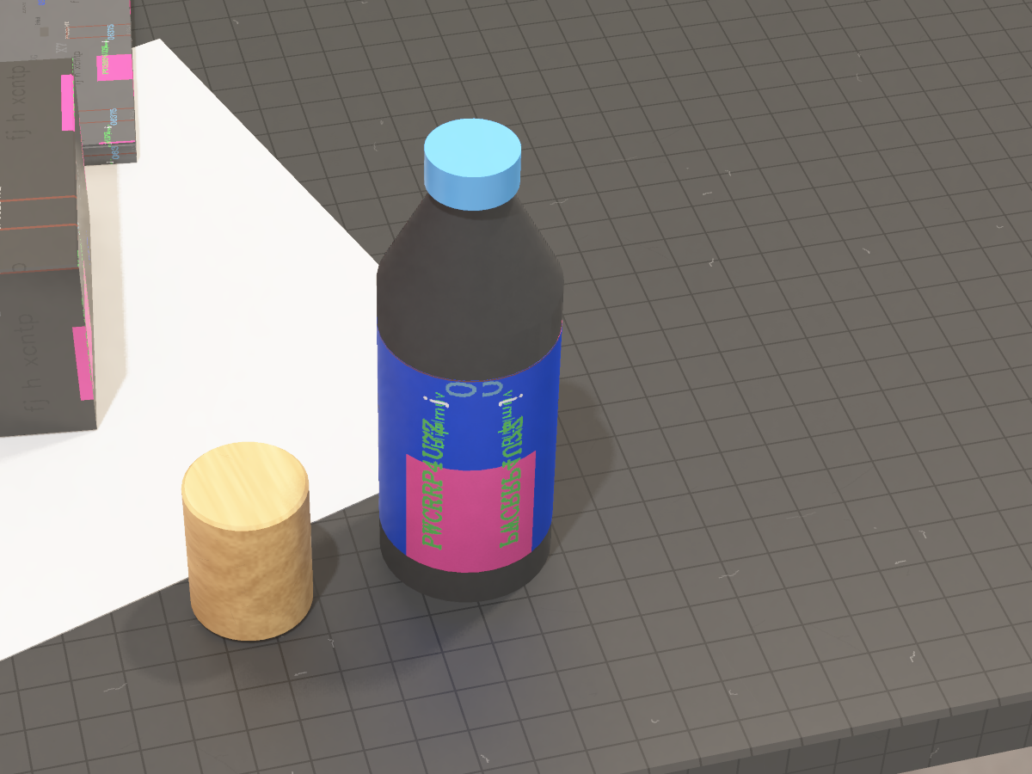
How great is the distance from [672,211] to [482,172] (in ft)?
0.91

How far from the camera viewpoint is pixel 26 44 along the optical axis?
3.673 ft

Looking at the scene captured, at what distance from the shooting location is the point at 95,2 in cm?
114.4

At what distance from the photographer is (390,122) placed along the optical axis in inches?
43.42

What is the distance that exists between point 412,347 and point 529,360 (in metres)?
0.04

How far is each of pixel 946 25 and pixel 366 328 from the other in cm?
33.0

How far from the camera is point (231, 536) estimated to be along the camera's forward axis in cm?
84.8

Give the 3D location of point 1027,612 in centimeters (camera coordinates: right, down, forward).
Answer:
(17.7, 7.8, 90.4)

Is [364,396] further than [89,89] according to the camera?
No

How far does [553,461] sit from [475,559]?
43 mm

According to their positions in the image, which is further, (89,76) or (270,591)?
(89,76)

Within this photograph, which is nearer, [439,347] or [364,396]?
[439,347]

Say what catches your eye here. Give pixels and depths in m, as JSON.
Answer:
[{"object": "cylinder", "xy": [248, 540], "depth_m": 0.850}]

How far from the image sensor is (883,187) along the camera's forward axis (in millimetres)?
1079

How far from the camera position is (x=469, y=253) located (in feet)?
2.66

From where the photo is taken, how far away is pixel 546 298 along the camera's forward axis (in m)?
0.83

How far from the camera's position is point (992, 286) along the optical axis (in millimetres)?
1033

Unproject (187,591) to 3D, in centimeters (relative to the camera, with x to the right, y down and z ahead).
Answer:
(-11.4, 7.1, 90.1)
